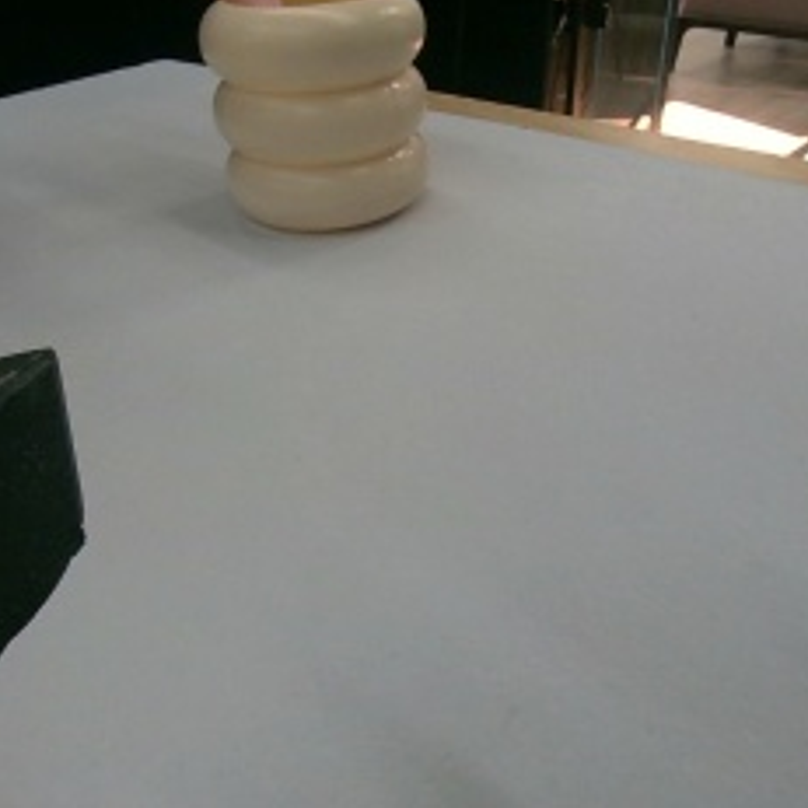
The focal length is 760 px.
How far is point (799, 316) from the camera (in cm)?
28.3
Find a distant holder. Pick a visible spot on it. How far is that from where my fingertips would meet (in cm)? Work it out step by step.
Where the fingertips would meet: pixel (457, 432), depth ≈ 11.2 cm
Distant holder: pixel (327, 99), depth ≈ 33.1 cm
Ahead = object depth - fingertip depth = 33.1 - 11.2 = 21.9 cm
Right of the fingertips ≈ -4.0 cm
Down from the fingertips ≈ -13.2 cm
Distance = √(ahead² + right² + down²) = √(21.9² + (-4.0)² + (-13.2)²) = 25.9 cm
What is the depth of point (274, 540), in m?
0.205
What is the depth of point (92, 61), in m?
0.902
